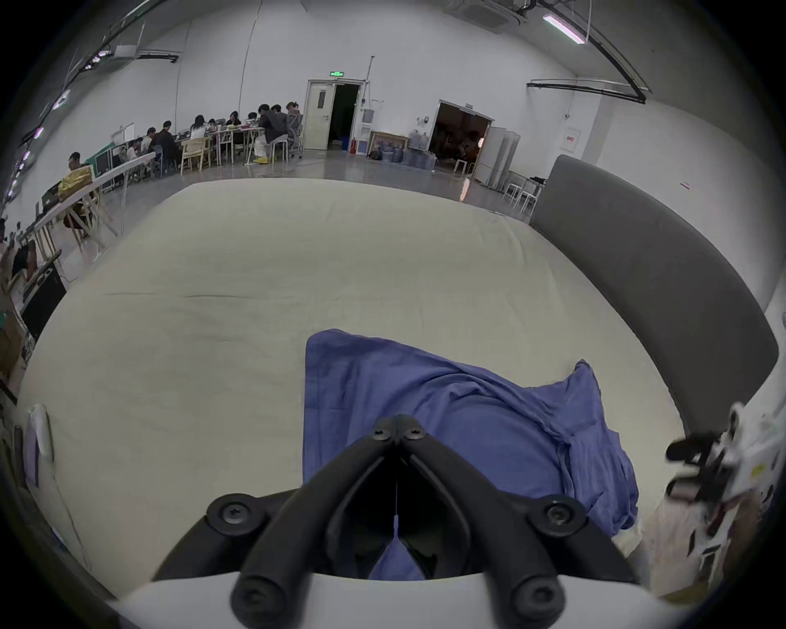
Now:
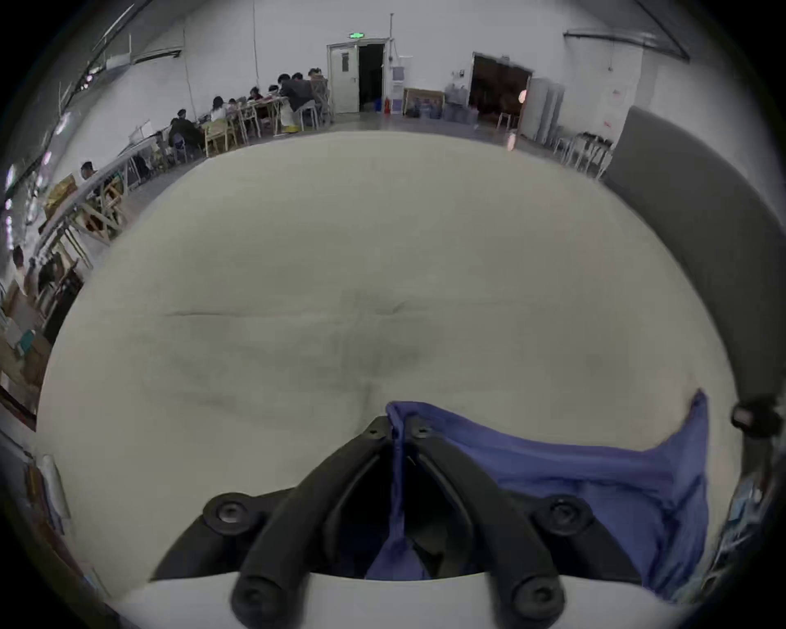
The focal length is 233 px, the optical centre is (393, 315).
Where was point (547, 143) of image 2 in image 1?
[498, 187]
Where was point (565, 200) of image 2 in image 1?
[477, 239]
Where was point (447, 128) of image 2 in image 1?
[406, 172]
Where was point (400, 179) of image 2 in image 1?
[348, 225]
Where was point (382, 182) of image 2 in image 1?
[335, 227]
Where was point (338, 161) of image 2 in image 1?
[305, 206]
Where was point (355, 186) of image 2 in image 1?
[316, 228]
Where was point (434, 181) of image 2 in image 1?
[372, 227]
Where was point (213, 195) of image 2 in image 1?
[207, 219]
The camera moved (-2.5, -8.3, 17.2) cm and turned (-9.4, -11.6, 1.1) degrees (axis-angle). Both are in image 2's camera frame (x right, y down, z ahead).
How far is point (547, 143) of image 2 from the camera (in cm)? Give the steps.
Same point in image 1: (498, 187)
Lens distortion: too large to triangulate
Depth by eye ≈ 390.3 cm
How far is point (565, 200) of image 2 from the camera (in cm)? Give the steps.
Same point in image 1: (477, 239)
Lens distortion: too large to triangulate
Depth by eye ≈ 45.8 cm
